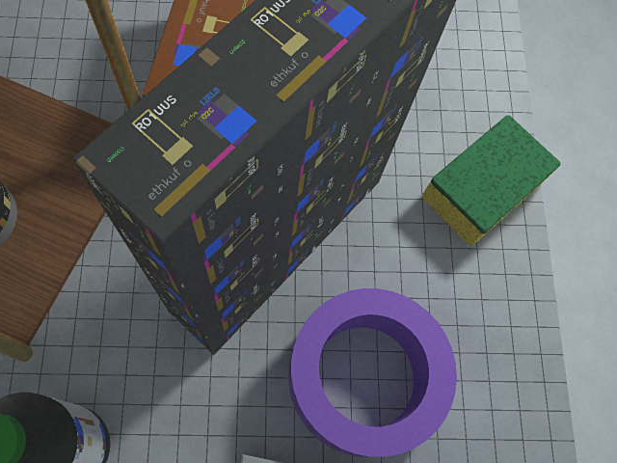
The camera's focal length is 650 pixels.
Prompt: How far is the sponge at (489, 179) from where the picture was taken, in m? Roughly is fine.
Response: Depth: 0.51 metres.

Prompt: So how far is the sponge at (489, 179) from the surface at (213, 345), in m? Roughly is fine.
Response: I'd say 0.25 metres.

Prompt: Taking 0.6 metres as the threshold, is the surface at (245, 165) beyond it from the camera? True or false?
Response: False.

